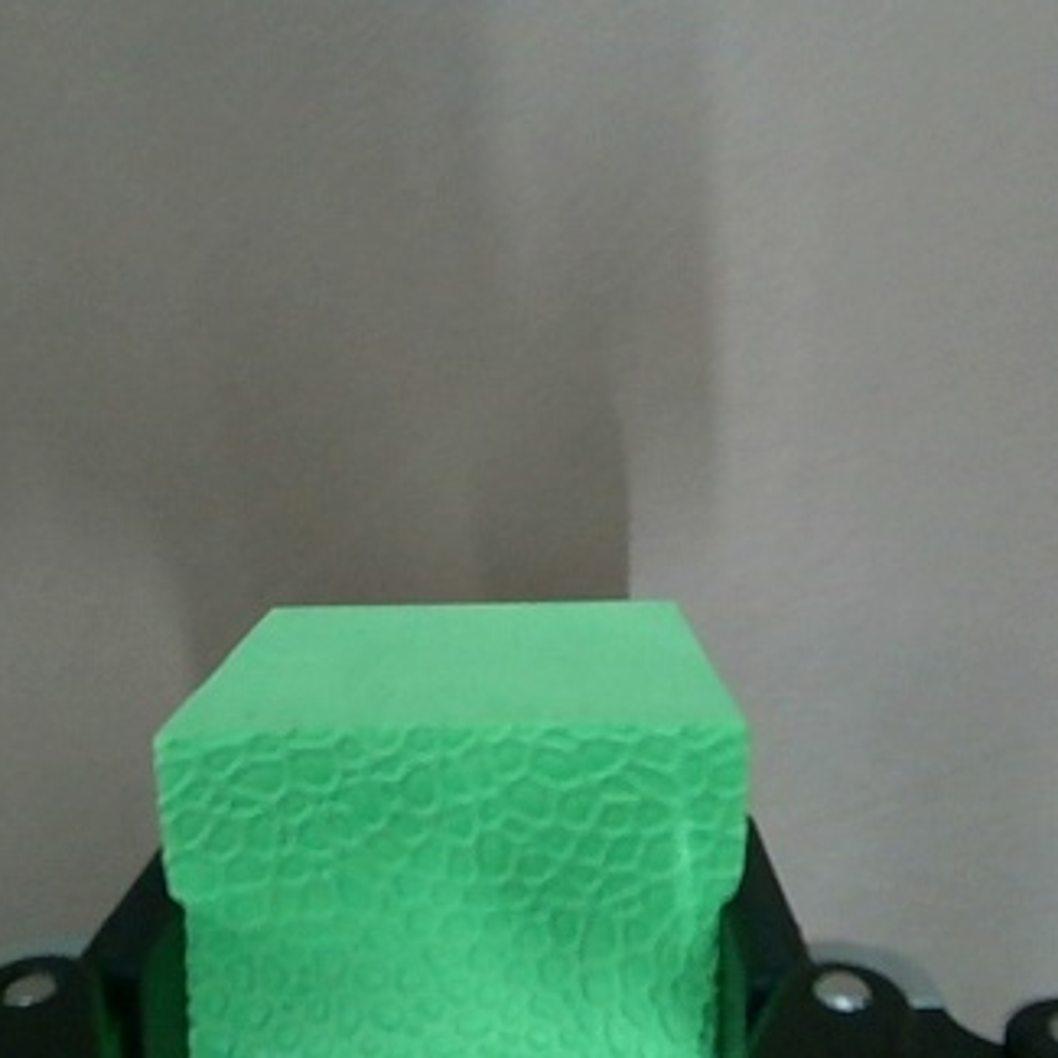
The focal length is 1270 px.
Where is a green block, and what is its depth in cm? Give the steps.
Pixel: (454, 825)
Edge pixels: (187, 909), (717, 909)
Apparent span = 717 - 187 = 530 px
True span ≈ 5.5 cm
Distance = focal length · true span / apparent span = 1270 · 5.5 / 530 = 13.2 cm
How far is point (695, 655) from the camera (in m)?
0.159
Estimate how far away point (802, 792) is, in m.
0.219
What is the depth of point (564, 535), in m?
0.210
